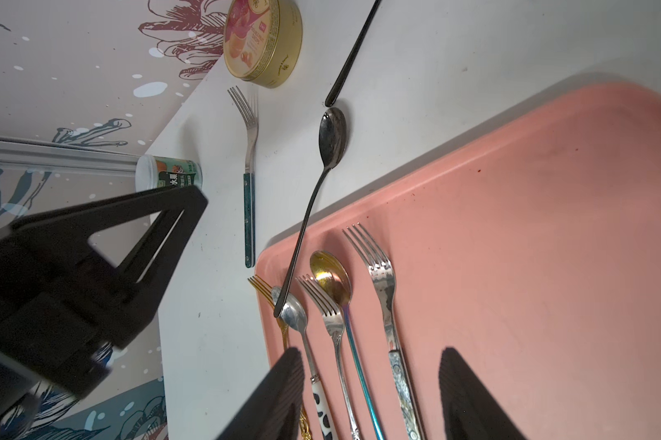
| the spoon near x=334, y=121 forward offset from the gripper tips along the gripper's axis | 21.0 cm. |
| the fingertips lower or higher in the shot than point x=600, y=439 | Higher. |
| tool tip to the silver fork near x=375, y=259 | 15.5 cm. |
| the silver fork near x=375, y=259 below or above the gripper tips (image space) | Above. |
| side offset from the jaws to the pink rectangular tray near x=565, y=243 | Right 11.7 cm. |
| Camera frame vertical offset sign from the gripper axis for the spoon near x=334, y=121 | Up. |
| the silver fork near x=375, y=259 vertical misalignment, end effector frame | Down 6.5 cm. |
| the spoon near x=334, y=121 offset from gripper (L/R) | Left 3.6 cm. |
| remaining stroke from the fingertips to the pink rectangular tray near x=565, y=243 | 7.8 cm. |
